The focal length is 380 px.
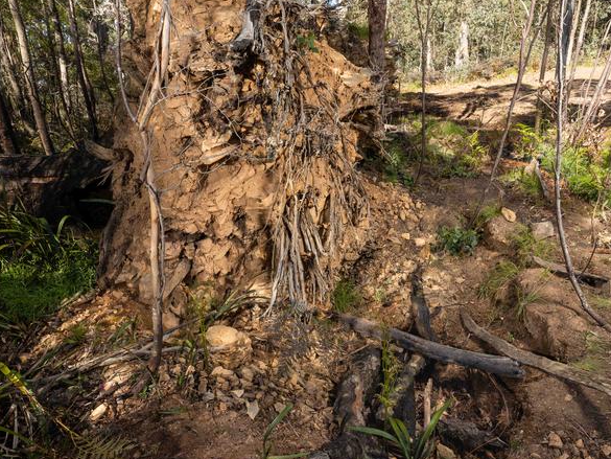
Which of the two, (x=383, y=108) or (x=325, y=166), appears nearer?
(x=325, y=166)

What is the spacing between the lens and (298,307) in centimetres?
294

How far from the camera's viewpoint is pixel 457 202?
4779mm

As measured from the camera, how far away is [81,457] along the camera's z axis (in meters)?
1.72

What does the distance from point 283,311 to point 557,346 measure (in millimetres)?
2145

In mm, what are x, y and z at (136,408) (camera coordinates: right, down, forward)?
(-903, 955, 2064)

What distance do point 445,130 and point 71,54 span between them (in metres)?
8.40

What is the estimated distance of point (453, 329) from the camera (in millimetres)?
3372

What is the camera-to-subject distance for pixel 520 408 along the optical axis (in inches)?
102

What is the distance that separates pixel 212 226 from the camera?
9.51 ft

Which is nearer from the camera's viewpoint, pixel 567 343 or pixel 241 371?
pixel 241 371

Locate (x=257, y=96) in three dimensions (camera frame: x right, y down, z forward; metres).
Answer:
(-0.36, -0.99, 2.82)

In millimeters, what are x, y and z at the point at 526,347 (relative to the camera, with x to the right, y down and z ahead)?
(1844, 981, 3091)

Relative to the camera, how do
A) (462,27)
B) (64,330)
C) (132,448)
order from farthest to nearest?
1. (462,27)
2. (64,330)
3. (132,448)

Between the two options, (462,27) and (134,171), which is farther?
(462,27)

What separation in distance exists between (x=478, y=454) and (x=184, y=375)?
1.91 meters

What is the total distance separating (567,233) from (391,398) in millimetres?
3067

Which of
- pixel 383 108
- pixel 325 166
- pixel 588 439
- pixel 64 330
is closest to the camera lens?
pixel 588 439

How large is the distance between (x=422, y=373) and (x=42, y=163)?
12.8ft

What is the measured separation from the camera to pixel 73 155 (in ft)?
12.0

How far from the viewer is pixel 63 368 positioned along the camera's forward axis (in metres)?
2.34

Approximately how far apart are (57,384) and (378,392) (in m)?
1.99

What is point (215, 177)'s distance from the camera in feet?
9.41
